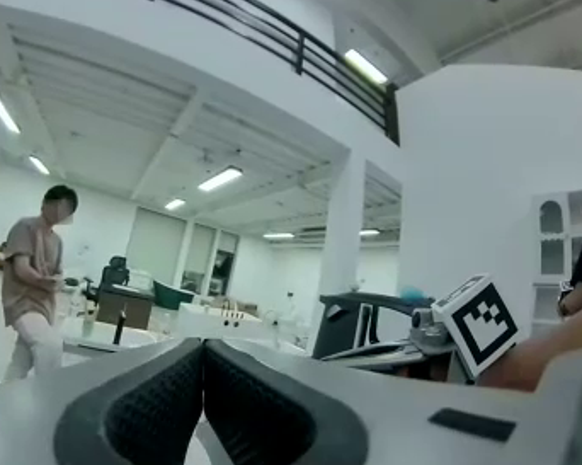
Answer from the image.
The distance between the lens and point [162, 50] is 131.8 cm.
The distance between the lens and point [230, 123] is 258.6 cm.
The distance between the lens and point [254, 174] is 396.2 cm.
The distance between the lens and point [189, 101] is 203.6 cm.
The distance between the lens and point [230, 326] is 425.9 cm.
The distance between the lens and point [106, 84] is 185.0 cm.
